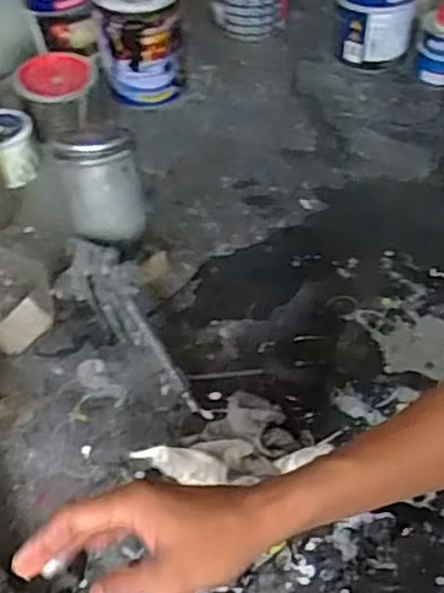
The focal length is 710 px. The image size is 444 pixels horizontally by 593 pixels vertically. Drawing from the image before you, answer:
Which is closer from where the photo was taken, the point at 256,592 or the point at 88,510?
the point at 88,510

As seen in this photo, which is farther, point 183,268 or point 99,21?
point 99,21

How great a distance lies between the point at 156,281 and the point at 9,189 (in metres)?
0.235

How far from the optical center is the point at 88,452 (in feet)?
2.091

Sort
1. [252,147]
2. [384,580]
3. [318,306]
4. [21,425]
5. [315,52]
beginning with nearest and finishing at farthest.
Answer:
[384,580]
[21,425]
[318,306]
[252,147]
[315,52]

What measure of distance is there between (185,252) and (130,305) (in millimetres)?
163

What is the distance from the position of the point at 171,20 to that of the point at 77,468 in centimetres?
56.1

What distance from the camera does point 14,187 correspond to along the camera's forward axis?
0.873m

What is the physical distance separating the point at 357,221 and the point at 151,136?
286mm

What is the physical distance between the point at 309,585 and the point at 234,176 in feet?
1.667

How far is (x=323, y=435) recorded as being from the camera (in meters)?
0.641

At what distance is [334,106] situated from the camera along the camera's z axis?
967 mm

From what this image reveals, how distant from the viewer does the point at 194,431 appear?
0.640 metres

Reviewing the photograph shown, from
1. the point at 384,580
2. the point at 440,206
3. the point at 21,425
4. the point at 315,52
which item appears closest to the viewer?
the point at 384,580

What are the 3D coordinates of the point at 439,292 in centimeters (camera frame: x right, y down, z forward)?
(23.0, -0.4, 74.7)

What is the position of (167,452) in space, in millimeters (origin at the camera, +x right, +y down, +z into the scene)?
(-47, 135, 613)

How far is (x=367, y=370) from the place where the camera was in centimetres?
68.6

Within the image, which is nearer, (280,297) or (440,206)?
(280,297)

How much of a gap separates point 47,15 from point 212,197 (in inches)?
13.23

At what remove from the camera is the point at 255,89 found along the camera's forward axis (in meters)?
1.002

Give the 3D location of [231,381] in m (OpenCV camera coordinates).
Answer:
(0.009, 0.082, 0.687)

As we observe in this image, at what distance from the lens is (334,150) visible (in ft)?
2.988

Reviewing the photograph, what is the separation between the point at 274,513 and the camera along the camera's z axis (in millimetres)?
412
